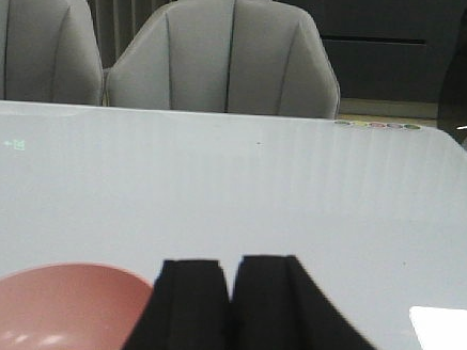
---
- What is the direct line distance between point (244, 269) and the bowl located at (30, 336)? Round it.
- about 11 in
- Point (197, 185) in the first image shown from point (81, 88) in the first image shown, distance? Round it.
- about 23 in
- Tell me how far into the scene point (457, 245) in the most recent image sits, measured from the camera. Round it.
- about 21 in
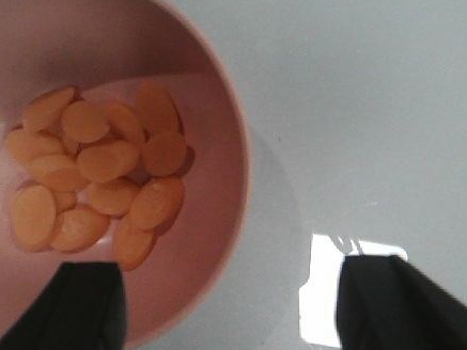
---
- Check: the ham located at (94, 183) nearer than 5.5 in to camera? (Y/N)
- N
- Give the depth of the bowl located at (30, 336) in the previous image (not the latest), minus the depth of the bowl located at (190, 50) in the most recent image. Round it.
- 6 in
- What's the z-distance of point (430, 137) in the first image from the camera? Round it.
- about 33 in
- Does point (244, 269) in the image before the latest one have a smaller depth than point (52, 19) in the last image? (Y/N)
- Y
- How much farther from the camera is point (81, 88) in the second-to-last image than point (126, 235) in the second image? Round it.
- 34 in
